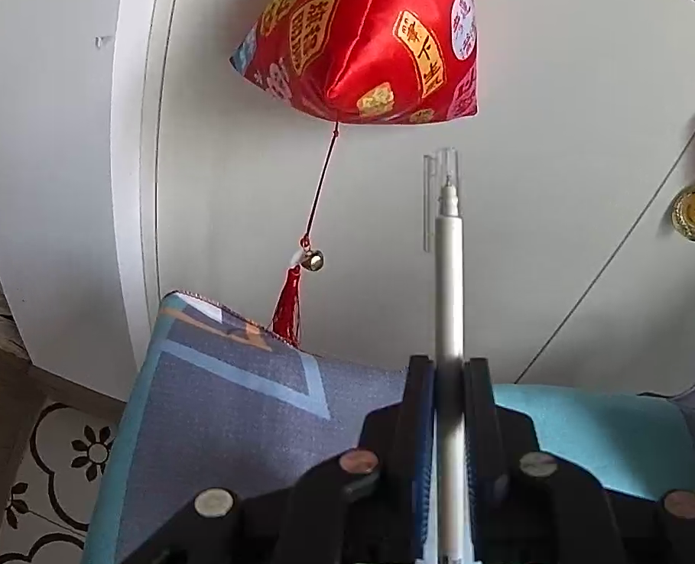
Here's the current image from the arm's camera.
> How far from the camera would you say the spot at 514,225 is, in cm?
46.3 cm.
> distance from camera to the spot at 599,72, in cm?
The depth is 34.0 cm.
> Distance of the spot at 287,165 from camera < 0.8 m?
Yep
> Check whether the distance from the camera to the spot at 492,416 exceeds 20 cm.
Nope
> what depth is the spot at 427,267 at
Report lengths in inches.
I'd say 20.2 in.
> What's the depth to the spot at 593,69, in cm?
Depth: 34.0 cm.
